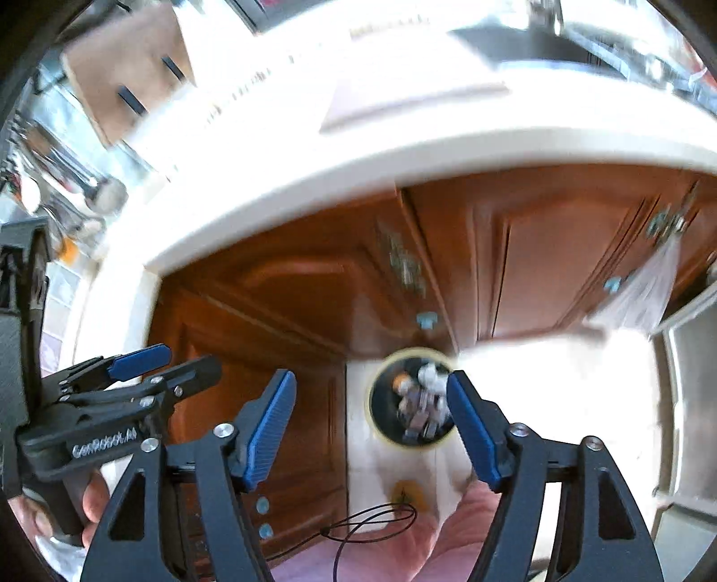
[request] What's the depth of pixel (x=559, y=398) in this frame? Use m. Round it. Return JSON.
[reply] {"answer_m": 0.69}
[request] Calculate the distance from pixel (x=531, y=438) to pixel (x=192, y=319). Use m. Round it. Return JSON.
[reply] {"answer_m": 0.53}
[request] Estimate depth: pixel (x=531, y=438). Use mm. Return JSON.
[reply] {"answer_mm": 67}
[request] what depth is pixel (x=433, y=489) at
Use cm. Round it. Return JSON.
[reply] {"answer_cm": 73}
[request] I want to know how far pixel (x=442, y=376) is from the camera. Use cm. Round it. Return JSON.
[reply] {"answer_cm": 69}
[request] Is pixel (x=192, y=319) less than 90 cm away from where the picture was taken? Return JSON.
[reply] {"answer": true}
